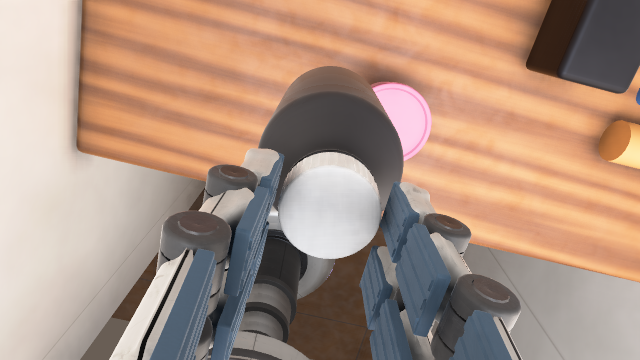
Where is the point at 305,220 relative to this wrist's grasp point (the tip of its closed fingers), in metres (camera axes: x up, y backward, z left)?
(0.009, -0.007, 0.007)

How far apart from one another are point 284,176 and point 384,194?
4.6 centimetres

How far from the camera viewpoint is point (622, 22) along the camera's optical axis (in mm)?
426

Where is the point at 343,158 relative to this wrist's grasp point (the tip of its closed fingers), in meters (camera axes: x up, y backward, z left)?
(0.032, -0.008, -0.007)

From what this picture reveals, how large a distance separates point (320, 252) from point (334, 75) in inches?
4.68

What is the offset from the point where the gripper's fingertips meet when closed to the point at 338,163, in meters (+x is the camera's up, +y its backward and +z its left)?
(0.030, -0.003, -0.005)

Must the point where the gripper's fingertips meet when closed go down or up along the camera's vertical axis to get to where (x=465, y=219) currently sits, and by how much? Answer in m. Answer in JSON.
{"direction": "down", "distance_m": 0.032}

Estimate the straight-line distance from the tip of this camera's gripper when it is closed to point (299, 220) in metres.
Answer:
0.014

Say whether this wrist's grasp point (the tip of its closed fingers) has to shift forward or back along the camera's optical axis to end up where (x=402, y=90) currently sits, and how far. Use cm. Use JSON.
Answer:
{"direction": "forward", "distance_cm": 32.7}

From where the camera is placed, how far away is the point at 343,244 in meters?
0.158

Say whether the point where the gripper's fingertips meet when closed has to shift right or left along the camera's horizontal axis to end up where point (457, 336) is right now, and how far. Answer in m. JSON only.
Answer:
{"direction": "right", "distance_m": 0.030}

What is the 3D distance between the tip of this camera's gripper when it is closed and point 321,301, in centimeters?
167.6

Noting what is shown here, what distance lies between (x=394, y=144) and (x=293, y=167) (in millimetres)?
53

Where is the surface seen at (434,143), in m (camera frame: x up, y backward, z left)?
(0.048, -0.567, -0.151)

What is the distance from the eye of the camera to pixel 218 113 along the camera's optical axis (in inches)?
22.01

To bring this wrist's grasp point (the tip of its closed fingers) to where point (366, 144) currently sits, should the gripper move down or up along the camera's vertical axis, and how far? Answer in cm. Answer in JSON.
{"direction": "up", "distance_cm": 3.9}

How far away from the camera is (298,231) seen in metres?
0.156

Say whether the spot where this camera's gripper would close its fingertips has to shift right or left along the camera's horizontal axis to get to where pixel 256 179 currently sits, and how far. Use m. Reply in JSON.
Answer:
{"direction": "left", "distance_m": 0.020}

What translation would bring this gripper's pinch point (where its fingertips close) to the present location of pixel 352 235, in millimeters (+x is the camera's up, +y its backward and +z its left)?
(4, -8, -11)

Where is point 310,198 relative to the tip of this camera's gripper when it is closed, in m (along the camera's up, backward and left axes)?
(0.017, -0.003, 0.005)
